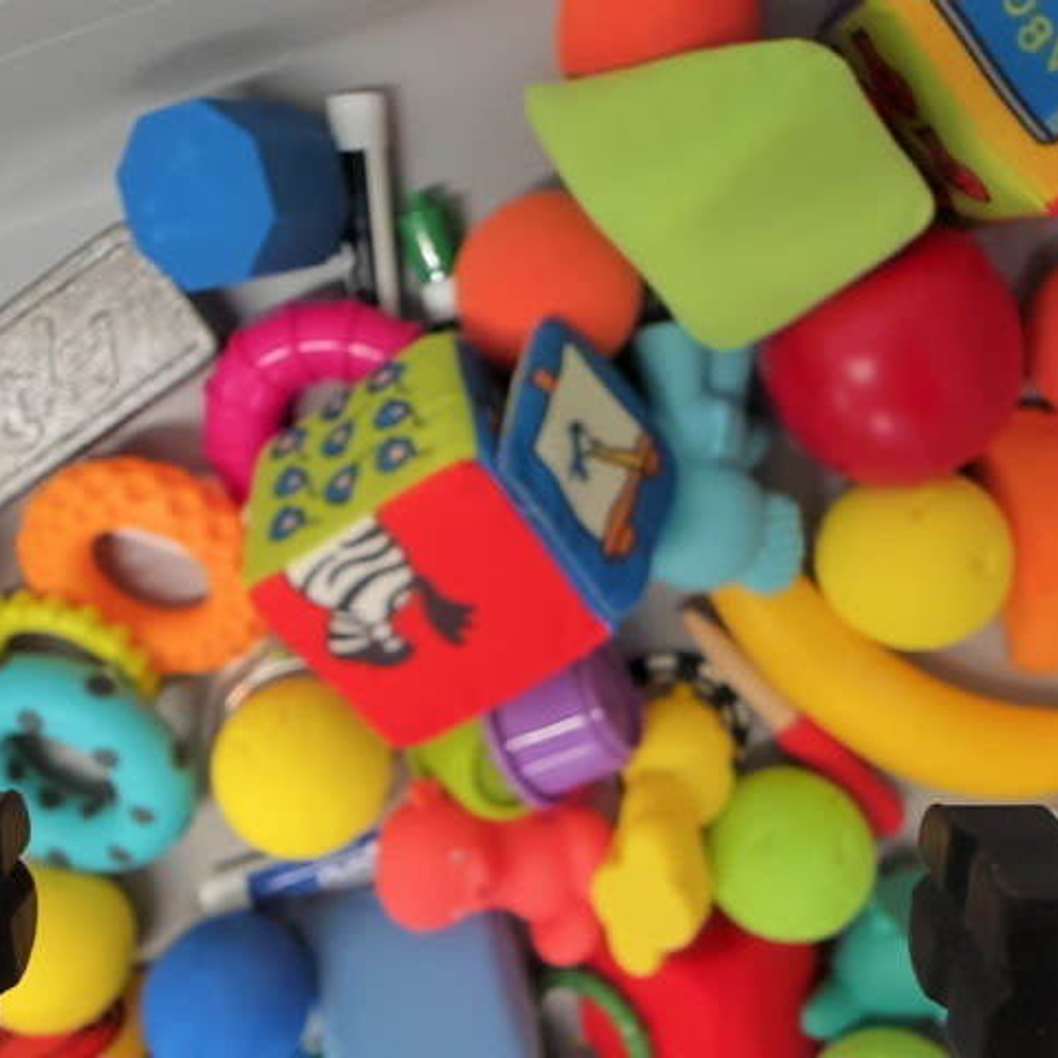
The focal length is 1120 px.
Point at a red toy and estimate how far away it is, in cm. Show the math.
Position in the image: (895, 384)
Edges: (852, 287), (967, 460)
Apparent size = √((967 − 852)² + (460 − 287)²) = 208 px
Real size ≈ 6.7 cm
Distance = focal length × real size / apparent size = 1120 × 6.7 / 208 = 36.1 cm
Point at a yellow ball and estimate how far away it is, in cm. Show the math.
Position in the image: (915, 563)
Edges: (906, 488), (925, 648)
Apparent size = √((925 − 906)² + (648 − 488)²) = 161 px
Real size ≈ 5.6 cm
Distance = focal length × real size / apparent size = 1120 × 5.6 / 161 = 39.0 cm
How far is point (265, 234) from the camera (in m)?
0.325
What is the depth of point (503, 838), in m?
0.402
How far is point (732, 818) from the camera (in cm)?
40.8
